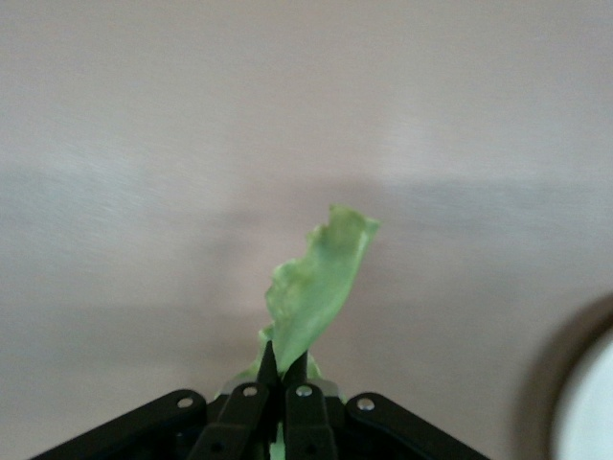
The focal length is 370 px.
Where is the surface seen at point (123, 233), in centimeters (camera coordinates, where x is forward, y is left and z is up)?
(20.6, 10.4, 0.0)

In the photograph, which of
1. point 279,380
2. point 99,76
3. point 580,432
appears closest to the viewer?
point 279,380

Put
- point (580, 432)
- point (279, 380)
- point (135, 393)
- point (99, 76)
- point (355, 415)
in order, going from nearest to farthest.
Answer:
point (355, 415)
point (279, 380)
point (99, 76)
point (135, 393)
point (580, 432)

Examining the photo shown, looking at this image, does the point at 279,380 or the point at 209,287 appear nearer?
the point at 279,380

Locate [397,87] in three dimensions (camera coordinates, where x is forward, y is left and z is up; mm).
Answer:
(214, -51, 85)

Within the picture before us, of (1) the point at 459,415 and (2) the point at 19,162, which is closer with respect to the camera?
(2) the point at 19,162

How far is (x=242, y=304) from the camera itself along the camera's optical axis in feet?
0.72

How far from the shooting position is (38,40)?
0.19 m

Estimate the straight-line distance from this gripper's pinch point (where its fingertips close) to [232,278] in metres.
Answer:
0.07

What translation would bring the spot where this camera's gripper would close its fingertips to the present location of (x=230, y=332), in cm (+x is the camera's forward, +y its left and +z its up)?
(5.5, 3.6, 0.4)

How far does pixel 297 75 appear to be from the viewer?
20.7cm

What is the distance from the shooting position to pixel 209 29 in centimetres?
20.0

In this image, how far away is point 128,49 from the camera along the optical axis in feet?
0.65

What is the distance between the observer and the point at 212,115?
20.5 cm

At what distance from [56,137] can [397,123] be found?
18.8cm

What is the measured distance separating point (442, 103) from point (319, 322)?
5.97 inches

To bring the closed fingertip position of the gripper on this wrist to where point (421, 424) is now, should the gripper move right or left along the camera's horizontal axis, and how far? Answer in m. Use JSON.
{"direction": "right", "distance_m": 0.041}

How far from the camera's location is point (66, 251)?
20.4 cm

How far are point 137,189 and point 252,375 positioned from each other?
0.12 metres

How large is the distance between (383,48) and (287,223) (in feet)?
0.37

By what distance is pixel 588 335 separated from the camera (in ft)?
0.80

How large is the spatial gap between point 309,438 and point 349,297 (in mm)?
136

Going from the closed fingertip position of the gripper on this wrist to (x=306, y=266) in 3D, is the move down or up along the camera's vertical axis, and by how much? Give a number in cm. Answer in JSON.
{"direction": "up", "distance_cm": 5.0}

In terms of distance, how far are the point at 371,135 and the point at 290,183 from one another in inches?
2.14

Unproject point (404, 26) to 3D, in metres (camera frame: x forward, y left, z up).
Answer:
(0.210, -0.054, 0.119)

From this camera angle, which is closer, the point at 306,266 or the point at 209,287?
the point at 306,266

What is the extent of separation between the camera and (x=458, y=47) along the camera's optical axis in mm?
215
